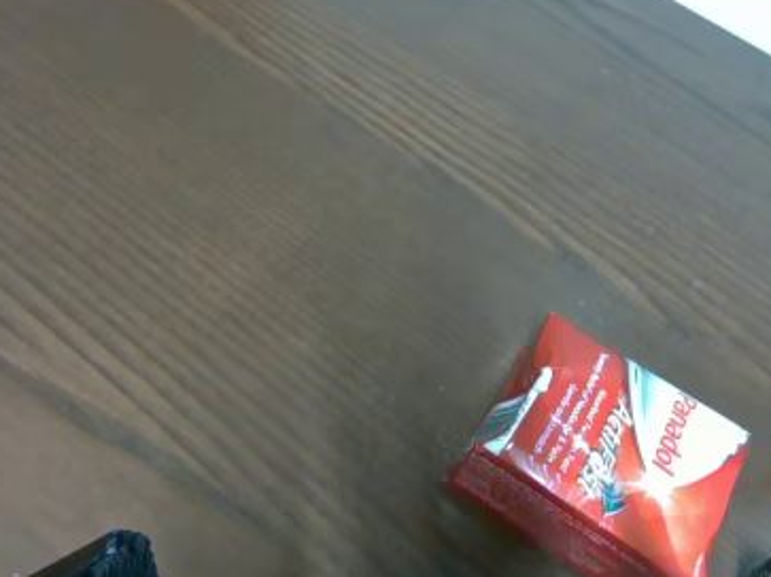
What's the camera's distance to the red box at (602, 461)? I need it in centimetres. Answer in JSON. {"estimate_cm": 21.9}
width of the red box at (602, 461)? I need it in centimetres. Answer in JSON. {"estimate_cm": 8.0}
